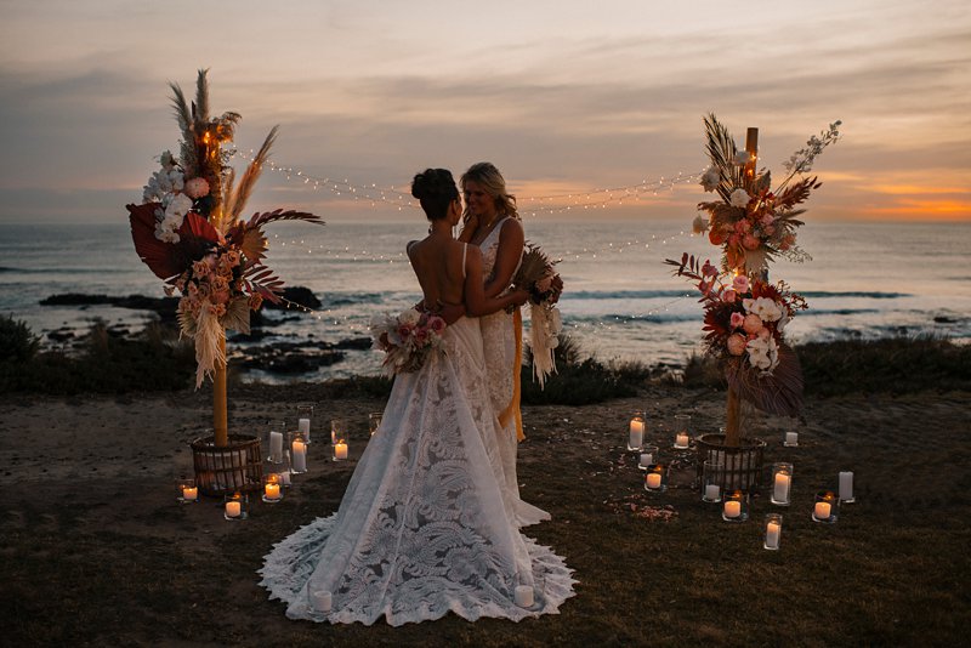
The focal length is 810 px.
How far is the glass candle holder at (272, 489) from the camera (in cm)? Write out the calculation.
Edge pixels: (272, 473), (272, 502)
Real size ≈ 25.1 cm
Size in pixels = 502 − 473 = 29 px
Depth = focal length × real size / size in pixels = 810 × 25.1 / 29 = 701.1 cm
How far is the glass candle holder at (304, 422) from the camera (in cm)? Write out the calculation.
Edge pixels: (310, 405), (308, 443)
Real size ≈ 39.7 cm
Size in pixels = √((310 − 308)² + (443 − 405)²) = 38 px
Depth = focal length × real size / size in pixels = 810 × 39.7 / 38 = 846.2 cm
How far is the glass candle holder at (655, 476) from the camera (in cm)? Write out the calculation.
Edge pixels: (655, 465), (655, 492)
Real size ≈ 23.8 cm
Size in pixels = 492 − 465 = 27 px
Depth = focal length × real size / size in pixels = 810 × 23.8 / 27 = 714.0 cm
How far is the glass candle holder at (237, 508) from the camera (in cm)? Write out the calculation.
Edge pixels: (236, 491), (236, 520)
Real size ≈ 22.6 cm
Size in pixels = 520 − 491 = 29 px
Depth = focal length × real size / size in pixels = 810 × 22.6 / 29 = 631.2 cm
